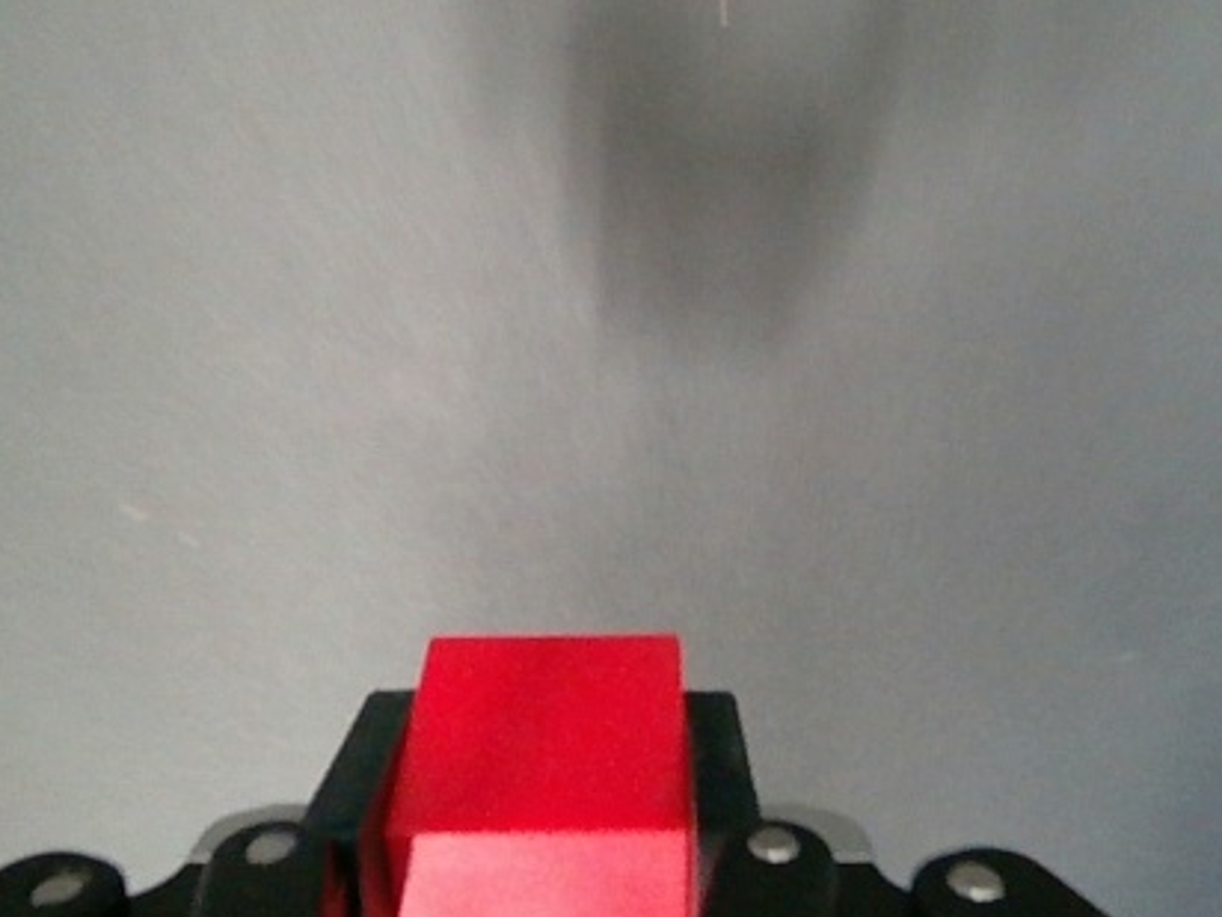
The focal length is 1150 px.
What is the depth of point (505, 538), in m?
0.242
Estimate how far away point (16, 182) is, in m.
0.206
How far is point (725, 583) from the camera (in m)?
0.247
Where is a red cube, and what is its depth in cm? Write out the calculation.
Location: (538, 832)
Endpoints: (387, 832), (695, 832)
Apparent span = 695 - 387 = 308 px
Actual span ≈ 3.4 cm
Depth = focal length * actual span / apparent span = 1150 * 3.4 / 308 = 12.7 cm
